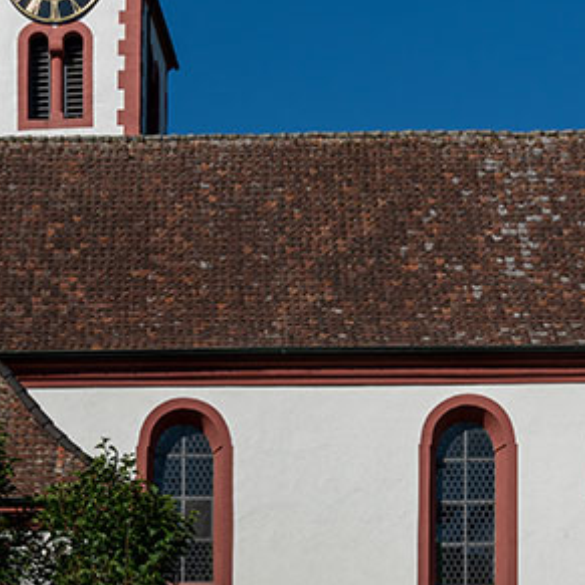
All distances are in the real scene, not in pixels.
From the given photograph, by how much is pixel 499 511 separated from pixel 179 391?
223 inches

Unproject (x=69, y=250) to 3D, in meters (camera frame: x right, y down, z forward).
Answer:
(-3.97, -0.75, 34.14)

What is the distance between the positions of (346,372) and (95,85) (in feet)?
54.7

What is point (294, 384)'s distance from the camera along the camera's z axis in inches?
1260

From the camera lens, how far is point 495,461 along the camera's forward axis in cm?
3219

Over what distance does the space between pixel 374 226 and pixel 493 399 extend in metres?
4.31

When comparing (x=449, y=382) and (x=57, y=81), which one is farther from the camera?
(x=57, y=81)

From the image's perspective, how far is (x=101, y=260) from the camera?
33938 millimetres

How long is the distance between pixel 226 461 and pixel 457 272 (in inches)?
208

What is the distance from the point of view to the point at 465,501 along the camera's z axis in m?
32.0

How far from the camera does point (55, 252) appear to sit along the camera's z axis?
1342 inches

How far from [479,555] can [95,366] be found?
713 cm

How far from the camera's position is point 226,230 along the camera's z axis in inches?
1362

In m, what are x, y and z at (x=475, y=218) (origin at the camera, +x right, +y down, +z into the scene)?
(3.27, -1.33, 34.68)

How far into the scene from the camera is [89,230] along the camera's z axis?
1362 inches

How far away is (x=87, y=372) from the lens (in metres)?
32.2

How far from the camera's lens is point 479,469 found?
32.3m

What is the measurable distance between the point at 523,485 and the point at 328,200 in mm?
6798

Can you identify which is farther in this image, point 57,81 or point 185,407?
point 57,81

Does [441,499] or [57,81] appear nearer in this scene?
[441,499]

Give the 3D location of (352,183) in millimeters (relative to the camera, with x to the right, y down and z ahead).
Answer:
(1107, -1996, 35648)
